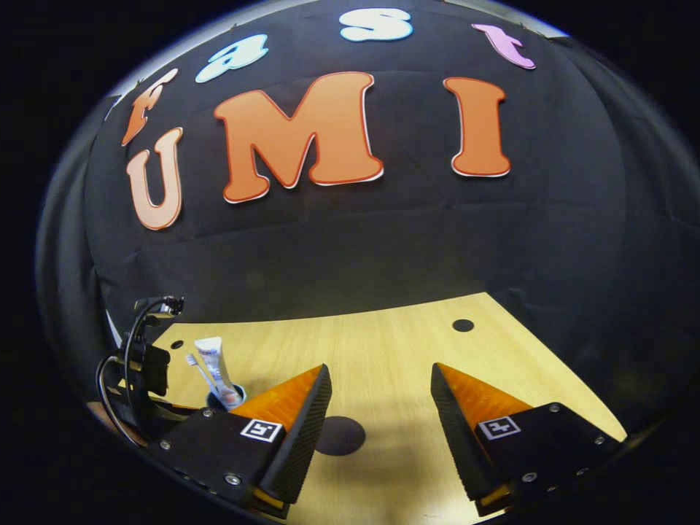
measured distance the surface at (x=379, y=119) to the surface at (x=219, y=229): 49.5 cm
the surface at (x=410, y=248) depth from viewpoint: 54.8 cm
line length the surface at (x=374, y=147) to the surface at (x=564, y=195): 55.5 cm
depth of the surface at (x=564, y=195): 42.7 cm
